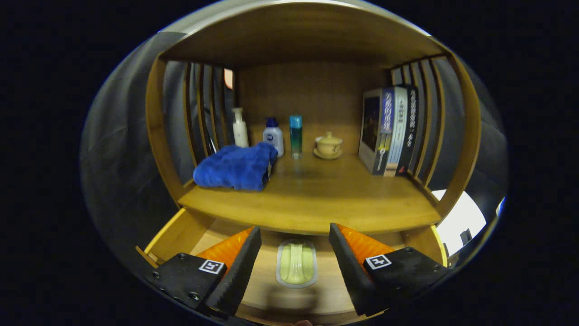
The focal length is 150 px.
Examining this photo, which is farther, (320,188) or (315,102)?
(315,102)

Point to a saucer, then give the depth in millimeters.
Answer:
(326, 157), 442 millimeters

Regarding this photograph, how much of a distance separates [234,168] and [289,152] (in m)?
0.273

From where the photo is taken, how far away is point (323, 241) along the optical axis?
0.957ft

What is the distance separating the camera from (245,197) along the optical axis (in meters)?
0.283

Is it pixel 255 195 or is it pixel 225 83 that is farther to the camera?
pixel 225 83

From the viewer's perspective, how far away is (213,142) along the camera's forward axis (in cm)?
38.0

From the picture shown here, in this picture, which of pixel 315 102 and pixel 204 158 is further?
pixel 315 102

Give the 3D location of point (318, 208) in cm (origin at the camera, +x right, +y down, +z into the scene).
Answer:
(4.4, 7.8, 24.9)

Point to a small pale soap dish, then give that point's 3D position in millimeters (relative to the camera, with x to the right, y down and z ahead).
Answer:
(296, 263), at (7, 203, 224)

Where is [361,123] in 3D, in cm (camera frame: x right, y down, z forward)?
(23.8, -18.2, 45.3)

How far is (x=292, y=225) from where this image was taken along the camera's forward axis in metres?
0.213

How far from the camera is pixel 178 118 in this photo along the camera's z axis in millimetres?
753

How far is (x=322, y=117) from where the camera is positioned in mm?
469

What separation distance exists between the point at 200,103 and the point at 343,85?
0.437 meters

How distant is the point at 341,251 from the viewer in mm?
96

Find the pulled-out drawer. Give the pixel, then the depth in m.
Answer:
(181, 233), 0.231 m

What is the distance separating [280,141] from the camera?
1.498 ft

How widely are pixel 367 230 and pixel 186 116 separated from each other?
0.445 metres

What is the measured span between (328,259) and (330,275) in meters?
0.043

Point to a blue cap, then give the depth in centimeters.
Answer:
[272,122], 43.4 centimeters
